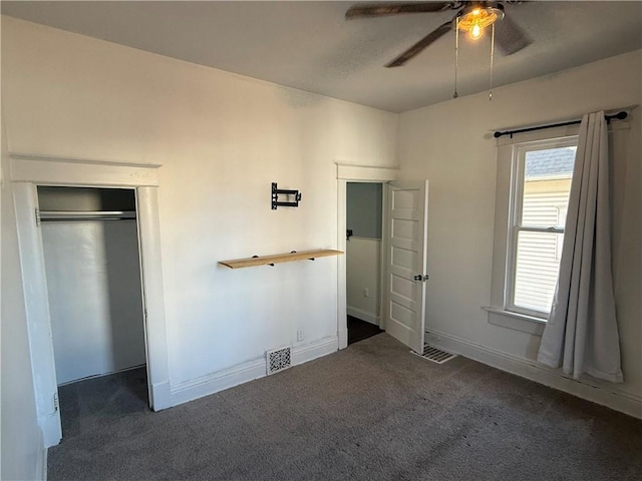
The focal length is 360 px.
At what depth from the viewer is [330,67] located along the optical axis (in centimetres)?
279

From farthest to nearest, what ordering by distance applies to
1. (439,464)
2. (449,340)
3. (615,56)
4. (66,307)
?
1. (449,340)
2. (66,307)
3. (615,56)
4. (439,464)

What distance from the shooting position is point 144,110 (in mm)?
2572

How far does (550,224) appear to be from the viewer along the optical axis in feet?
10.2

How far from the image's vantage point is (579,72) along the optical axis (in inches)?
112

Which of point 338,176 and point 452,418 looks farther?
point 338,176

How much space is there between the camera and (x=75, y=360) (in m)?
3.30

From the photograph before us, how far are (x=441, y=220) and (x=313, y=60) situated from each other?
2172 millimetres

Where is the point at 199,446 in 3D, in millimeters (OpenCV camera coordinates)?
(-819, 1386, 2400)

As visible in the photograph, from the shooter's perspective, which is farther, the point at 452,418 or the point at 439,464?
the point at 452,418

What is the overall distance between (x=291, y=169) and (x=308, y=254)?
0.81 metres

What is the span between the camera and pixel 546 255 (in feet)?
10.3

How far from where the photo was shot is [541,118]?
10.1 ft

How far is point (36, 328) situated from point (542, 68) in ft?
13.5

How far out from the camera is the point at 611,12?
202cm

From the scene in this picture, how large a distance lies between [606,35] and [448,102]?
1507mm

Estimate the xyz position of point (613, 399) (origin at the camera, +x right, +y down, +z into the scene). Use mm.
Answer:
(2297, 1249, 2805)

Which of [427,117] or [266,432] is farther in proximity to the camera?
[427,117]

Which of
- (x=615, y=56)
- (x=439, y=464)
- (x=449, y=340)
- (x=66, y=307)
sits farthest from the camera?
(x=449, y=340)

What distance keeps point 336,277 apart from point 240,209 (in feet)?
4.33

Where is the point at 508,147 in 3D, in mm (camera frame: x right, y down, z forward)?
(1717, -852, 3277)

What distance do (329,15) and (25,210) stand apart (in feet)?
7.06

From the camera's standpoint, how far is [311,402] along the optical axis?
2924 mm
